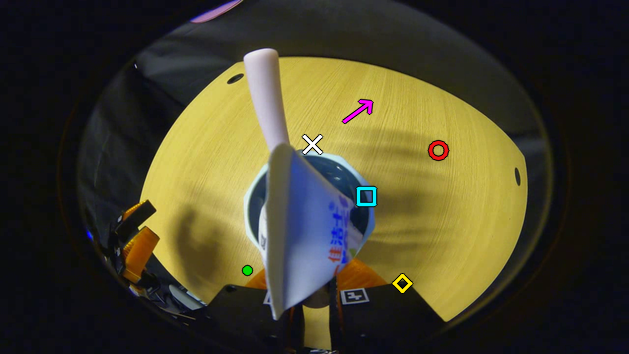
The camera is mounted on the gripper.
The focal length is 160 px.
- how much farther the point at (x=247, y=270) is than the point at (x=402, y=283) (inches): 4
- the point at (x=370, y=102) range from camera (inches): 9
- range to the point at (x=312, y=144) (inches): 8
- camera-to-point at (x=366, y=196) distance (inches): 4
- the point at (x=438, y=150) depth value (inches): 7
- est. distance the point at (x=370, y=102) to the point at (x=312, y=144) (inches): 5
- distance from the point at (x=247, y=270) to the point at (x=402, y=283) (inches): 8
